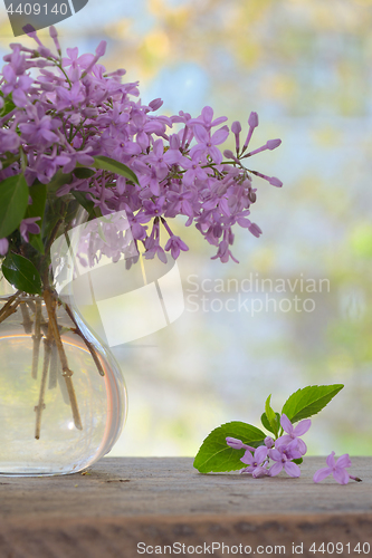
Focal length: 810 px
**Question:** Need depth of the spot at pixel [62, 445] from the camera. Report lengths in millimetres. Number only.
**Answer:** 315

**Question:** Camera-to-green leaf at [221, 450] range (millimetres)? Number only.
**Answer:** 332

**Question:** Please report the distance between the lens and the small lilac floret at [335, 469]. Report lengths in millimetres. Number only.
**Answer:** 305

